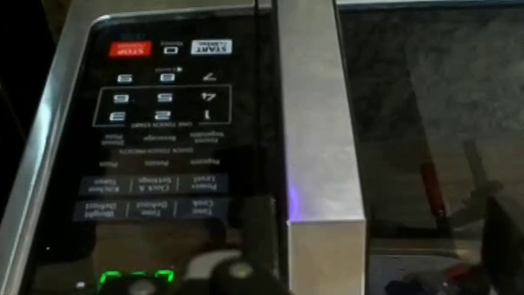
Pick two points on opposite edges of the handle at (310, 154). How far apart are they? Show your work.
Real span ≈ 2.3 cm
Opposite edges: (284, 156), (355, 152)
Span in the image = √((355 - 284)² + (156 - 152)²) = 71 px
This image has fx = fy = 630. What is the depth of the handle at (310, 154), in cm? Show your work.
Depth = focal length · real span / span in the image = 630 · 2.3 / 71 = 20.4 cm
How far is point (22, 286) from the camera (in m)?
0.214
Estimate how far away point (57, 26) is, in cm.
41.1
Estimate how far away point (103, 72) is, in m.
0.294
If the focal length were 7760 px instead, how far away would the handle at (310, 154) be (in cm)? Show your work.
Depth = focal length · real span / span in the image = 7760 · 2.3 / 71 = 251.4 cm
